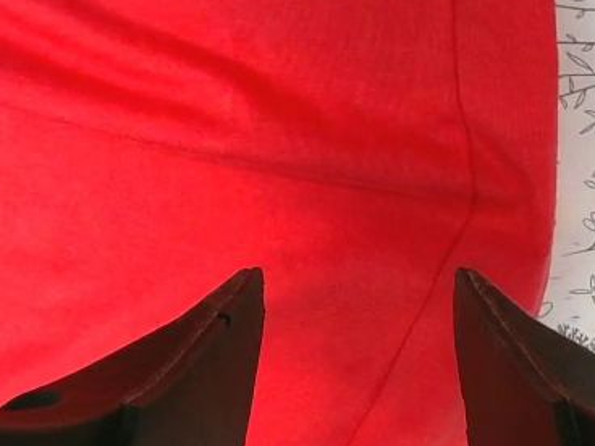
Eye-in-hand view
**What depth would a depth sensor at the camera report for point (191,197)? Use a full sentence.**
From where the picture was taken, point (191,197) is about 21.9 centimetres away.

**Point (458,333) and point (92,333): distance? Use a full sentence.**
The distance separating point (458,333) and point (92,333) is roughly 16.1 centimetres.

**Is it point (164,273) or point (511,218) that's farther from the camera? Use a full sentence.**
Comparing point (164,273) with point (511,218), the object at greater depth is point (164,273).

